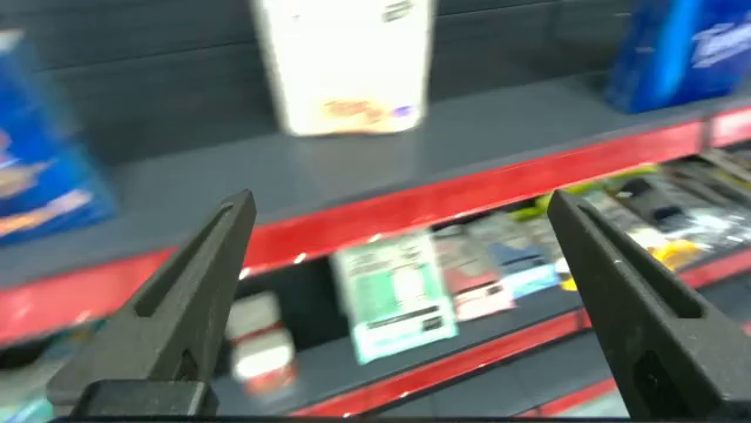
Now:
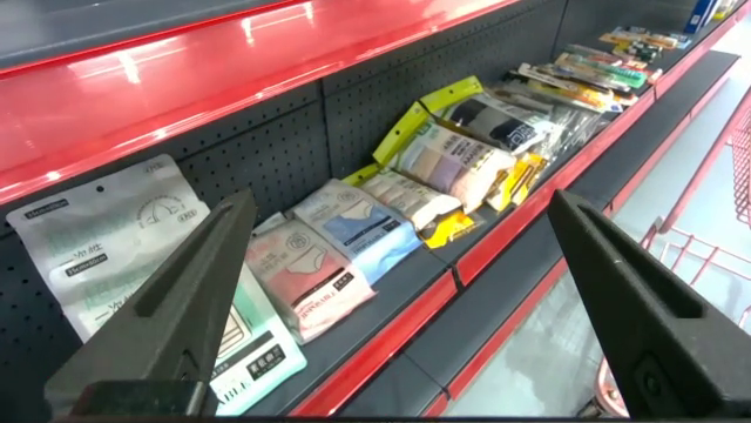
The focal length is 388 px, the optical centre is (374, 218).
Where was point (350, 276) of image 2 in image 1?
[499, 288]
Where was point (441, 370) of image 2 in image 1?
[537, 389]
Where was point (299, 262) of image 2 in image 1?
[465, 266]
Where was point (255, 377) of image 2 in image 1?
[423, 330]
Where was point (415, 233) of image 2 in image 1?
[556, 274]
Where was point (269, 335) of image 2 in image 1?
[437, 308]
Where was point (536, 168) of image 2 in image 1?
[686, 255]
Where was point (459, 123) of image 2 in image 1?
[624, 196]
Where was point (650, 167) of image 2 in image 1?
out of view
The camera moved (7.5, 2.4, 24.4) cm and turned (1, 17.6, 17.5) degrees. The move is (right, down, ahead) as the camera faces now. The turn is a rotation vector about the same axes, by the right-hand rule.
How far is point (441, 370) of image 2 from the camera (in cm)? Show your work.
Same point in image 1: (537, 389)
Lens distortion: small
Without the rotation = (537, 389) rotated by (-1, -17.6, -17.5) degrees = (451, 346)
Disparity in y = 346 - 370 = -24 px
Pixels from centre = 346 - 218 = 128 px
Depth = (focal length * move down - pixels from centre * move ahead) / disparity = (388 * 2.4 - 128 * 24.4) / (-24) = (931.2 - 3123.2) / (-24) = -2192 / (-24) = 91.3 cm
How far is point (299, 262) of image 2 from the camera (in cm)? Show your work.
Same point in image 1: (465, 266)
Lens distortion: small
Without the rotation = (465, 266) rotated by (-1, -17.6, -17.5) degrees = (357, 260)
Disparity in x = 357 - 299 = 58 px
Pixels from centre = 357 - 374 = -17 px
Depth = (focal length * move right - pixels from centre * move ahead) / disparity = (388 * 7.5 - (-17) * 24.4) / 58 = (2910 - (-414.8)) / 58 = 3324.8 / 58 = 57.3 cm
